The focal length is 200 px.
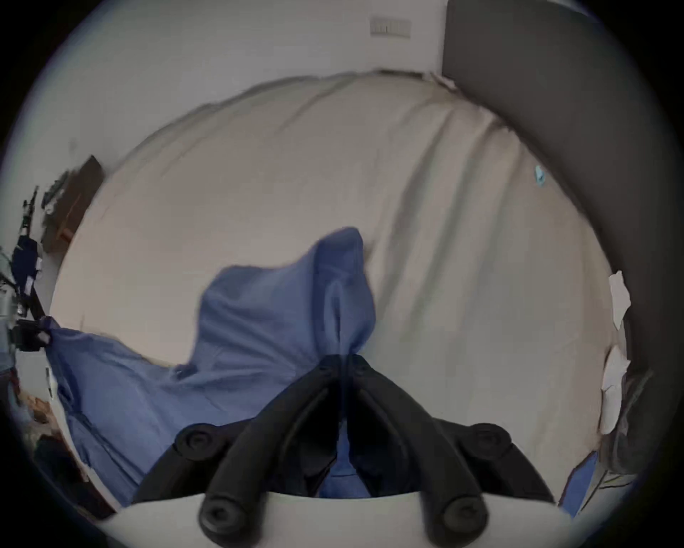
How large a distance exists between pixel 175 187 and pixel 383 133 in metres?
0.43

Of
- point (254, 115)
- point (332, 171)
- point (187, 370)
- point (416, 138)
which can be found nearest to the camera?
point (187, 370)

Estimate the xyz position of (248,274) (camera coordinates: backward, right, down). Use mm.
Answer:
(-193, -95, 0)

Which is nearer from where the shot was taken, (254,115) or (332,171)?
(332,171)

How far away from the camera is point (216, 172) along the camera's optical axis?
0.980 feet

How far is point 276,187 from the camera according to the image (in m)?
0.26

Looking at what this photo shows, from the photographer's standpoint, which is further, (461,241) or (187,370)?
(461,241)

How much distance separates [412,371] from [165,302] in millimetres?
286

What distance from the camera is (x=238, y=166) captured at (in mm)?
298

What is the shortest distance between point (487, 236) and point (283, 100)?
69.7cm

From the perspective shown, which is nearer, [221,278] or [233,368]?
[233,368]

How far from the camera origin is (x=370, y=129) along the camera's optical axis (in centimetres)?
33.0

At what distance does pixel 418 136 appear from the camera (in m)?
0.31

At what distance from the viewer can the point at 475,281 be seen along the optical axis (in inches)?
7.12

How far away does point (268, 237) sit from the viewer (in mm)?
220

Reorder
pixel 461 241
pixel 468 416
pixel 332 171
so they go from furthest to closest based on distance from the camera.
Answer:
pixel 332 171
pixel 461 241
pixel 468 416

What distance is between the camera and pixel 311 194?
247 millimetres

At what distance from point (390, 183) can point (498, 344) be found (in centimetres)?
23.0

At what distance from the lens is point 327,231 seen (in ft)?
0.71

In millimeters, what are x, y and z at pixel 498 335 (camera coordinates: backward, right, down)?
(-154, 153, 60)

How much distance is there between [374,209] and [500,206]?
0.20m

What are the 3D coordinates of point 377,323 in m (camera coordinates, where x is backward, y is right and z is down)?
(-0.170, 0.031, 0.042)

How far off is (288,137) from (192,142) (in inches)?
14.08
